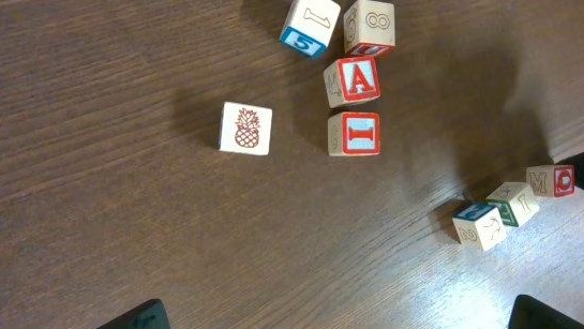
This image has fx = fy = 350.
**In the camera's view, which direction should the gripper travel to get farther from the blue-faced cube at (x=477, y=221), left or right?**
left

**If a laser dot intended for the blue-topped block at (x=294, y=38) fell on the blue-faced cube at (x=477, y=221), would the dot be off to the right or left of where it should be?**
right

